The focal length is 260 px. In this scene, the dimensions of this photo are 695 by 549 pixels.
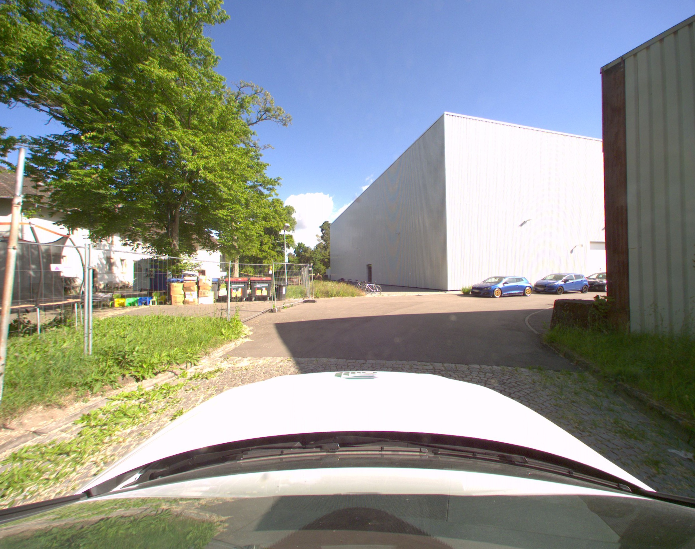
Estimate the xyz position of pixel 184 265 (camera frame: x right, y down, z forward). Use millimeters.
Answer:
(-9848, -452, 15281)

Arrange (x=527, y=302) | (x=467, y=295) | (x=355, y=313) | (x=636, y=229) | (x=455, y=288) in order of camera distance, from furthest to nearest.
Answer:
(x=455, y=288), (x=467, y=295), (x=527, y=302), (x=355, y=313), (x=636, y=229)

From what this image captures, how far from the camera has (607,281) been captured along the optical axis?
5.46 m

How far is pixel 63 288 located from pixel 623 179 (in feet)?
43.6

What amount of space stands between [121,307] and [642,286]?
19619 millimetres

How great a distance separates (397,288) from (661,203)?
22.1 metres

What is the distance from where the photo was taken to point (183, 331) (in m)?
5.33

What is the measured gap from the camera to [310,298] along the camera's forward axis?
14236 millimetres

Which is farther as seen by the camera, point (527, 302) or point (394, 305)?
point (527, 302)

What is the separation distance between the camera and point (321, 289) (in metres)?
18.2

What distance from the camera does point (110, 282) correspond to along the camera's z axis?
30.8 m

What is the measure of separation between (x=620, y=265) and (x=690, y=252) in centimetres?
99

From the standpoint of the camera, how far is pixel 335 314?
9.55 m

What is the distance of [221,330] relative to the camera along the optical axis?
20.8ft

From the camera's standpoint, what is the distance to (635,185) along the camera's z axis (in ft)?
16.4

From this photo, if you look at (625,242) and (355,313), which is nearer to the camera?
(625,242)

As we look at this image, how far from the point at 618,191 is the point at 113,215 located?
22.4 meters

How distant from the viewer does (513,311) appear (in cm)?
1054

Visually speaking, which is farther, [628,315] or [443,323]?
[443,323]

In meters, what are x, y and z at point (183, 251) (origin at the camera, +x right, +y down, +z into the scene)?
(-10.38, -1.30, 15.93)

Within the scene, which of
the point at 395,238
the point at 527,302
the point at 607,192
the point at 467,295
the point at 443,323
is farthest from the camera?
the point at 395,238

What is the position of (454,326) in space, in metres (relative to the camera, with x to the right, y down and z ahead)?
(2.93, 1.51, 7.44)

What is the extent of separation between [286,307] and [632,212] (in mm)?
11126
